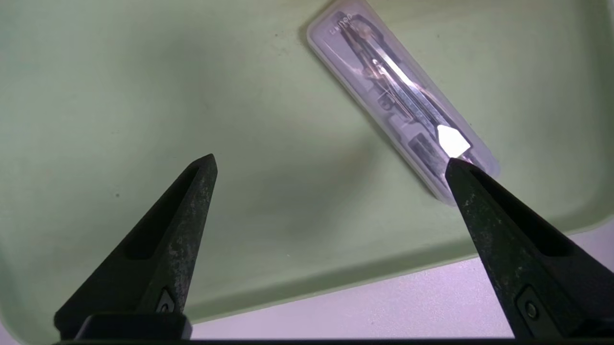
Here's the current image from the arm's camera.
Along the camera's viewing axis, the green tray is 18.5 centimetres out.
